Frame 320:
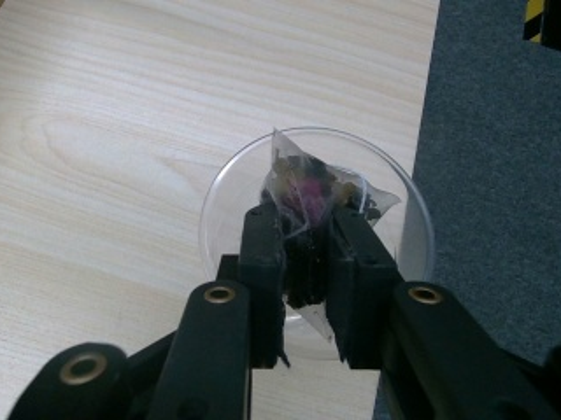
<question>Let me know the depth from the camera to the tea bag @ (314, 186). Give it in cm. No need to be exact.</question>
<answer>around 10 cm</answer>
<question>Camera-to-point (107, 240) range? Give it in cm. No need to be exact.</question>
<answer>around 20 cm</answer>
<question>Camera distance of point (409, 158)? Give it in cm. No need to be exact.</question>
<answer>around 23 cm</answer>
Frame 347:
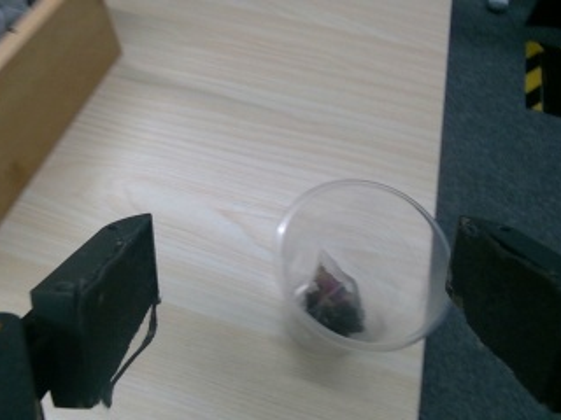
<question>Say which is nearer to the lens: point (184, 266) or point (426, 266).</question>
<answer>point (426, 266)</answer>
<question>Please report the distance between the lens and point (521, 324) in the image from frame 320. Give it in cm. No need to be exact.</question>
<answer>around 89 cm</answer>
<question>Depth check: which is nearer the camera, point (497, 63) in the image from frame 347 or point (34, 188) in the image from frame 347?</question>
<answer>point (34, 188) in the image from frame 347</answer>
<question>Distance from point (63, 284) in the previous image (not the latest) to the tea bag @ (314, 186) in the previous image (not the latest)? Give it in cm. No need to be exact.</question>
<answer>around 15 cm</answer>
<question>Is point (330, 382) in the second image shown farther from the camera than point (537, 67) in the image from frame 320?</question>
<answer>no</answer>
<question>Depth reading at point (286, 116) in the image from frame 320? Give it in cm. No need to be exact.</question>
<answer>around 23 cm</answer>
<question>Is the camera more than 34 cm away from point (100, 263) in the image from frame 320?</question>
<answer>no</answer>
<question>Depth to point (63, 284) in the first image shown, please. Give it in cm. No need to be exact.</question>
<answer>around 19 cm</answer>
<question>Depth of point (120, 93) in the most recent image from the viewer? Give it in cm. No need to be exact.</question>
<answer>around 31 cm</answer>
